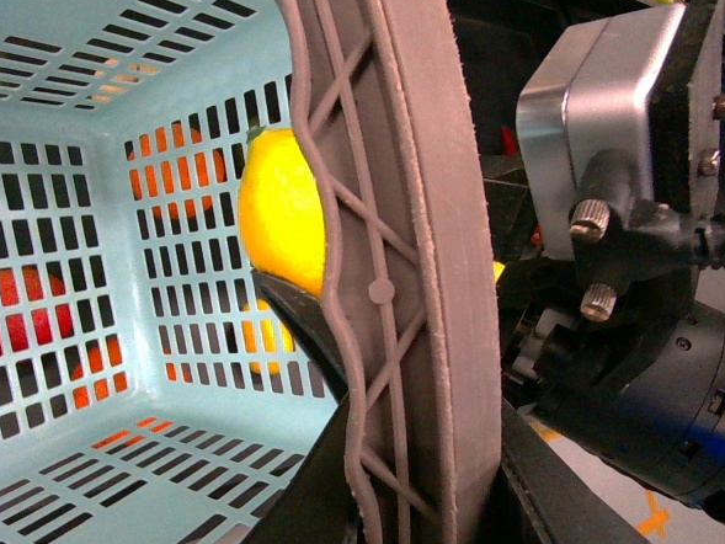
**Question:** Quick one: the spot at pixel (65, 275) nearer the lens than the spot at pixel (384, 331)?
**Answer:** nope

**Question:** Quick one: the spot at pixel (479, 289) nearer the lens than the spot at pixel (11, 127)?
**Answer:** yep

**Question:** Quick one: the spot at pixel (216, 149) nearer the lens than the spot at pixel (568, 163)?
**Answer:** nope

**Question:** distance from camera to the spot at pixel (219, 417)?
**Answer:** 0.319 m

